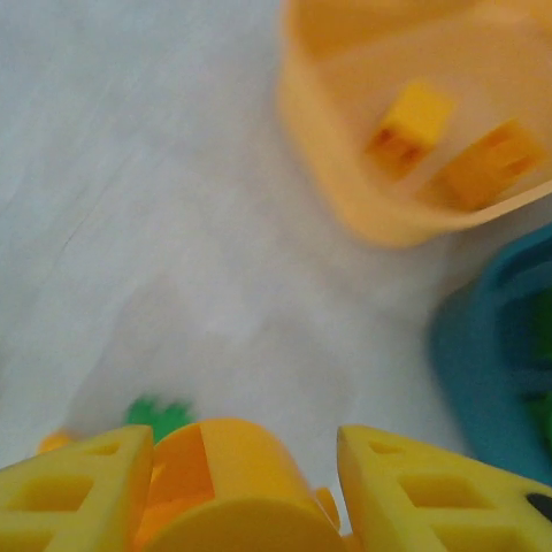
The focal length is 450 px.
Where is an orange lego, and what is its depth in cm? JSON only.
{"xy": [491, 166], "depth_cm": 25.3}
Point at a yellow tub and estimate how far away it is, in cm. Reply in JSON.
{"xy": [527, 60], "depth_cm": 32.9}
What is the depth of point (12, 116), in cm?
26.3
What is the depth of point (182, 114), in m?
0.280
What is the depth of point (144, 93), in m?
0.281
